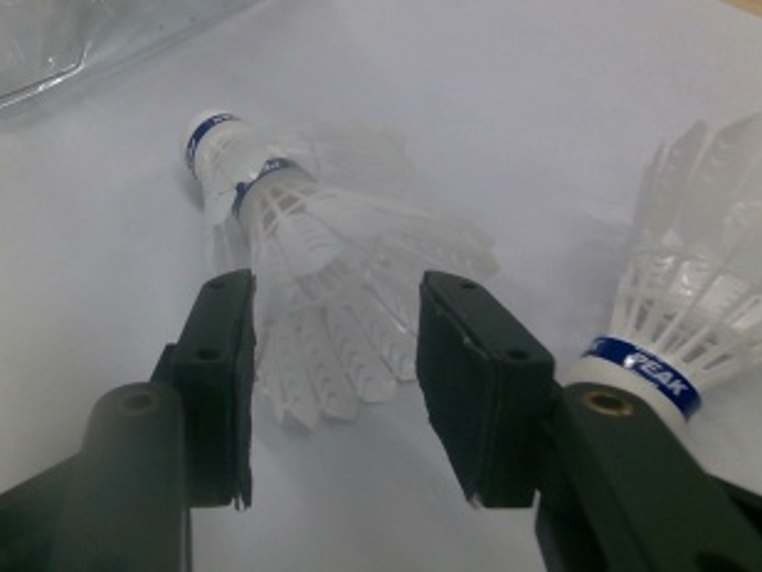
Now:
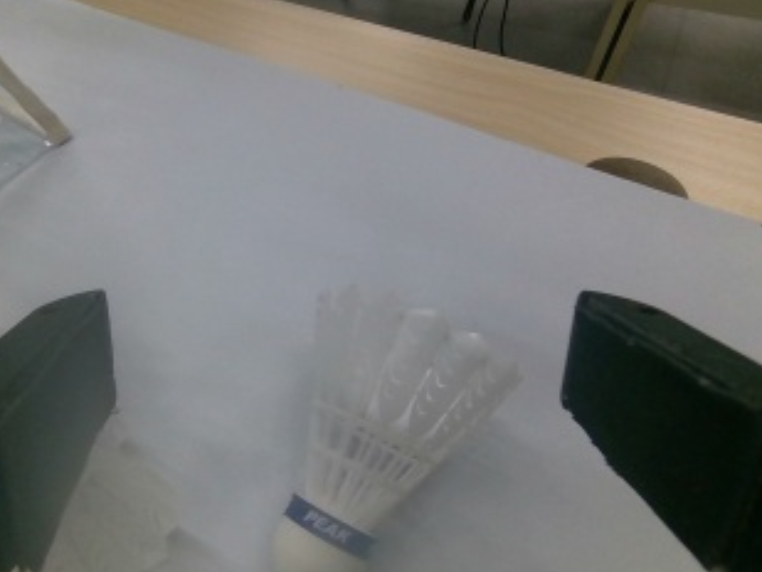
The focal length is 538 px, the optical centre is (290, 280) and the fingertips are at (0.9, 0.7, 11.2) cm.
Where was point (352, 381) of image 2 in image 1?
[727, 215]
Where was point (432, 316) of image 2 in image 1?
out of view
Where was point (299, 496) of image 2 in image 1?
[618, 339]
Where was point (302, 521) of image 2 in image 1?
[623, 362]
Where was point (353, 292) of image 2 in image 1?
[752, 125]
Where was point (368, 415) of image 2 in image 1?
[730, 251]
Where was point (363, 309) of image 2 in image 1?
out of view
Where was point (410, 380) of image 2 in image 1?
out of view
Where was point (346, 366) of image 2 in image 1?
[721, 200]
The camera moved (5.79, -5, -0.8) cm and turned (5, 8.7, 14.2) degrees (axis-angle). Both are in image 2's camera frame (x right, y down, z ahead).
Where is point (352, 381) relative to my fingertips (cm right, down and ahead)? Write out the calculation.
In image 1: (727, 215)
Lens distortion: small
Corrected for the turn = (727, 215) rotated by (-5, -8.7, -14.2) degrees = (582, 182)
Shift in x = 582 - 352 = 230 px
Pixels from centre = 582 - 290 = 292 px
Depth = (focal length * move right - pixels from centre * move ahead) / shift = (538 * 5.79 - 292 * (-0.8)) / 230 = (3115.02 - (-233.6)) / 230 = 3348.62 / 230 = 14.6 cm
Right of the camera = (x - centre x) * depth / focal length = (352 - 290) * 14.6 / 538 = 1.7 cm
Down from the camera = (y - centre y) * depth / focal length = (381 - 280) * 14.6 / 538 = 2.7 cm
Offset = (right, down, depth) - fingertips = (1.7, 2.7, 14.6) - (0.9, 0.7, 11.2) = (0.8, 2.0, 3.4) cm
Is that point where the fingertips would close? no
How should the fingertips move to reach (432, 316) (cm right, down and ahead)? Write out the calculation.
In image 1: out of view, so can't triangulate
Estimated depth: about 13.6 cm
Right of the camera = (x - centre x) * depth / focal length = (432 - 290) * 13.6 / 538 = 3.6 cm
Down from the camera = (y - centre y) * depth / focal length = (316 - 280) * 13.6 / 538 = 0.9 cm
Offset = (right, down, depth) - fingertips = (3.6, 0.9, 13.6) - (0.9, 0.7, 11.2) = (2.7, 0.2, 2.4) cm
Is that point where the fingertips would close? no
